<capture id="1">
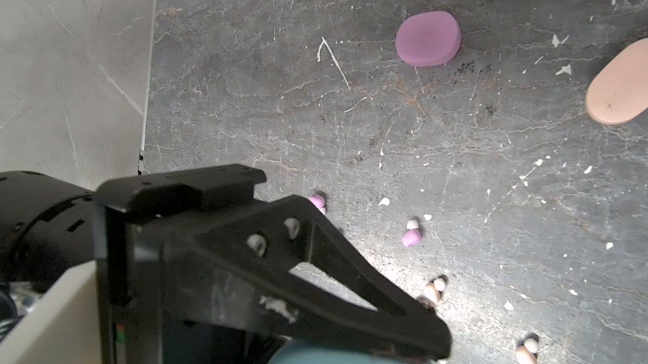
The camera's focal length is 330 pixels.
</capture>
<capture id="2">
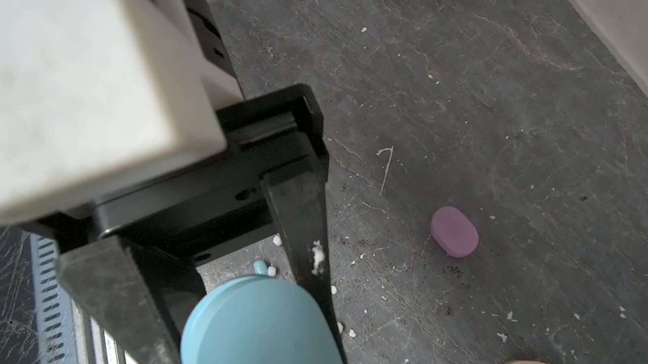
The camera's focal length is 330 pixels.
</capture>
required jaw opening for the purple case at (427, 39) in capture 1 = 6 centimeters.
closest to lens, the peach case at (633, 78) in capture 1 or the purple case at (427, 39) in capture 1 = The peach case.
